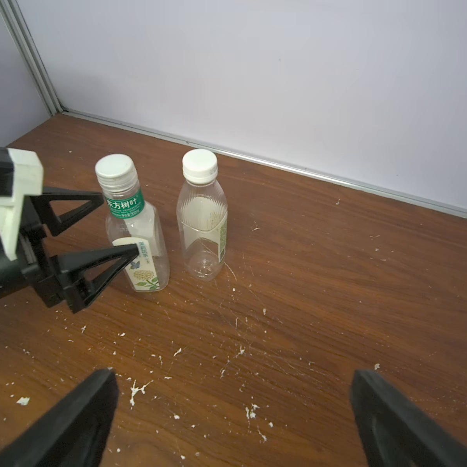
In this image, the plain bottle near (203, 205) sits on the gripper's left.
To line the gripper up with the white cap near (200, 161), it should move 1.1 inches to the left and 0.9 inches up.
Measured along the approach axis, the fingertips are short of the white cap near (200, 161) by 9.9 inches.
